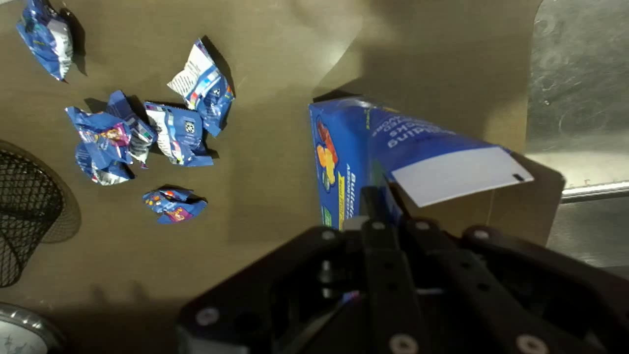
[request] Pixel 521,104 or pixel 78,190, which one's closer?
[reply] pixel 521,104
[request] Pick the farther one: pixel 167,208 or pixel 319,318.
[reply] pixel 167,208
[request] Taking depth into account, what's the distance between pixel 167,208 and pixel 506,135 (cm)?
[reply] 39.7
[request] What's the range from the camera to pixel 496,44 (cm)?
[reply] 32.9
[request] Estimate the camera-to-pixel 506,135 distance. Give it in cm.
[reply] 38.0
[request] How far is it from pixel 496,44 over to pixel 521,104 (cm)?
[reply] 7.1
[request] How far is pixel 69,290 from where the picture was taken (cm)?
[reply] 62.3
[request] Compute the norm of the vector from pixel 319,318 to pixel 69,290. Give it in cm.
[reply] 68.0
